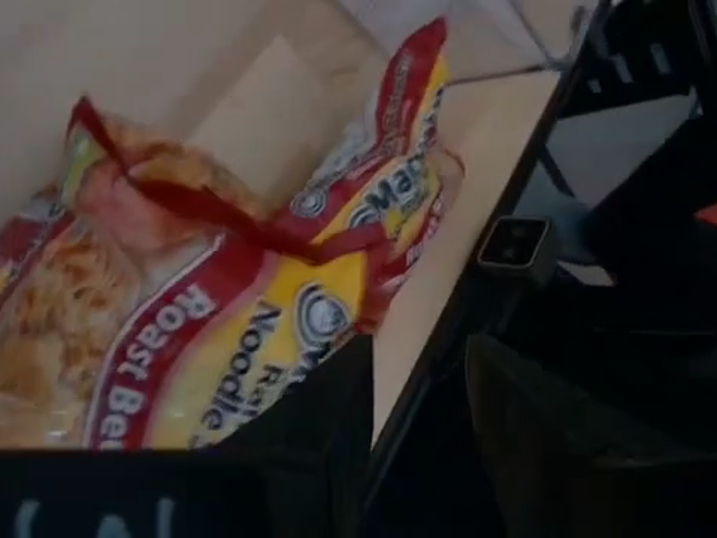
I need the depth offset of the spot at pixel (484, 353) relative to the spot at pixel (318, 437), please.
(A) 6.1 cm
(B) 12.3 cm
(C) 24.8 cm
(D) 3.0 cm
(D)
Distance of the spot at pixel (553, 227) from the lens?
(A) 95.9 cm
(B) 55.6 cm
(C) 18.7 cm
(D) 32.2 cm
(D)
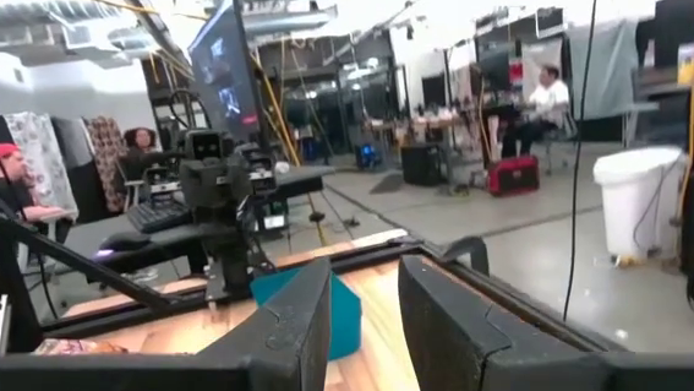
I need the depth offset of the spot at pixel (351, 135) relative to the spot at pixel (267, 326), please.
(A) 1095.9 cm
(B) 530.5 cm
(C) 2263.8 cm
(B)
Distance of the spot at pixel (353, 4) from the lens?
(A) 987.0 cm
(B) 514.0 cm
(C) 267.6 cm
(B)
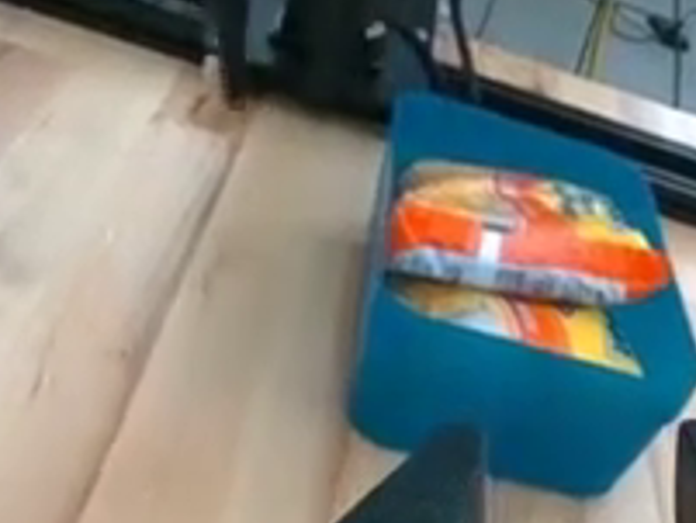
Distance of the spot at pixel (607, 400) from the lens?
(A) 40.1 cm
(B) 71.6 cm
(A)
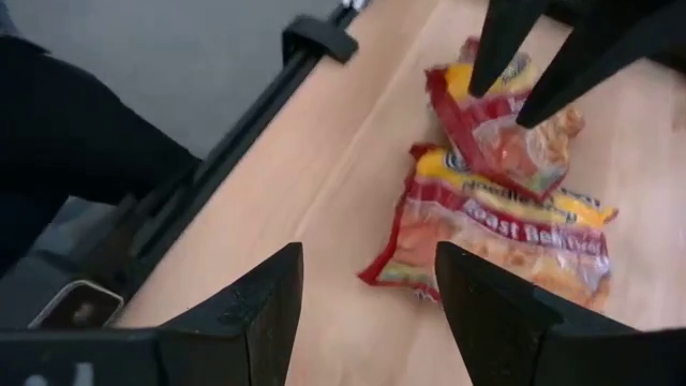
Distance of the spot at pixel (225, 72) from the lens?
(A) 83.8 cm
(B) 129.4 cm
(B)
